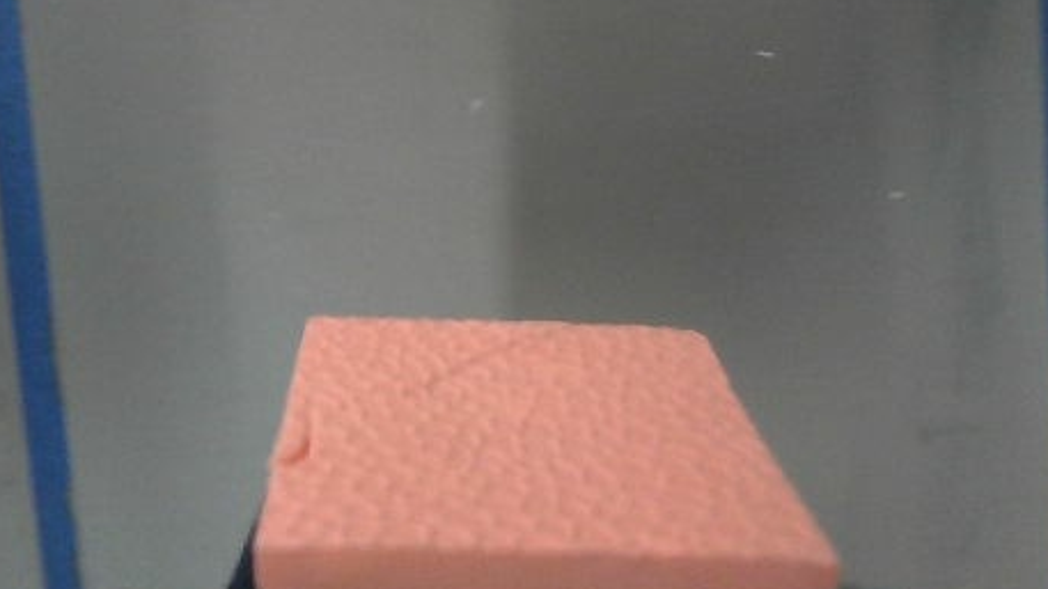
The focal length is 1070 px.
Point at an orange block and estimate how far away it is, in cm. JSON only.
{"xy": [514, 507], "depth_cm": 10.8}
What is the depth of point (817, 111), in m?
0.243
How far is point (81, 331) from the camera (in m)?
0.251
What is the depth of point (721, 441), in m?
0.121
